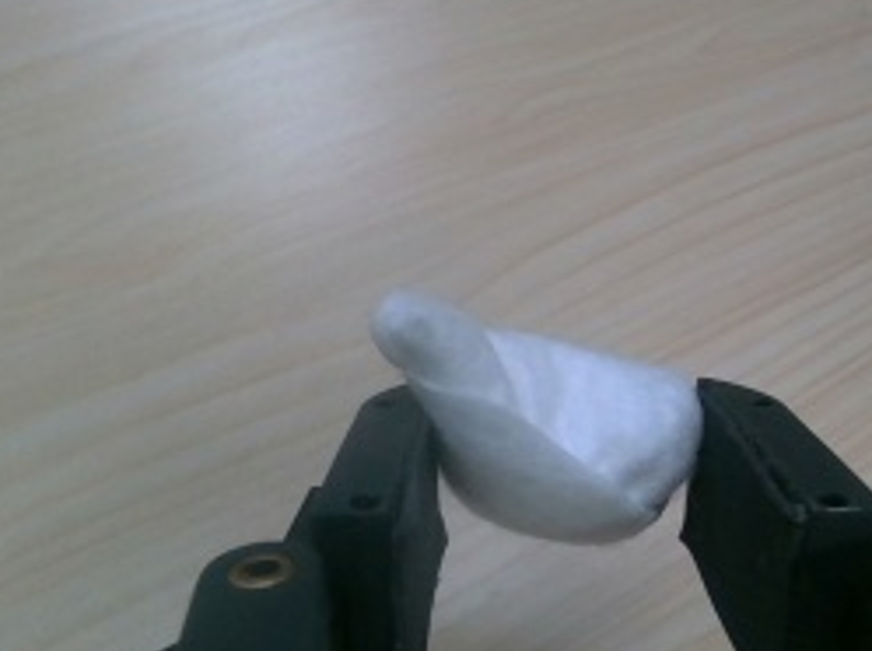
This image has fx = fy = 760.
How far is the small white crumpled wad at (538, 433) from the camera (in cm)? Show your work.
Real span ≈ 3.5 cm
Edges: (417, 397), (686, 478)
Span in pixels = √((686 - 417)² + (478 - 397)²) = 281 px
Depth = focal length · real span / span in pixels = 760 · 3.5 / 281 = 9.5 cm
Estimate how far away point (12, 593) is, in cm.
14.6
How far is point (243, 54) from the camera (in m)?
0.241
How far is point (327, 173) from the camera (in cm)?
21.7
